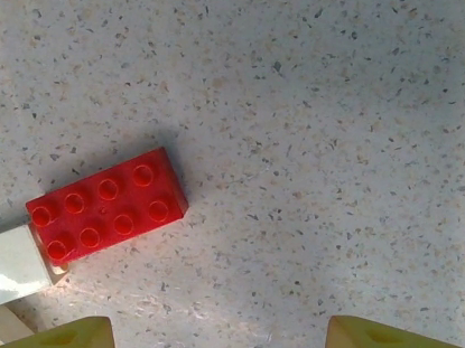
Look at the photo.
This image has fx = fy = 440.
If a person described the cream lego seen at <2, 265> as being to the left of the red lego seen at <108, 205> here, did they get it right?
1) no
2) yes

2

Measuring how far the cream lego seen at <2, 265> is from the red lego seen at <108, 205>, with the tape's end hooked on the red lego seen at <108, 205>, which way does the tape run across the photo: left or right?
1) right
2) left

2

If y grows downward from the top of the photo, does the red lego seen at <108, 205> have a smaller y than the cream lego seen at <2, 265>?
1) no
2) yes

2

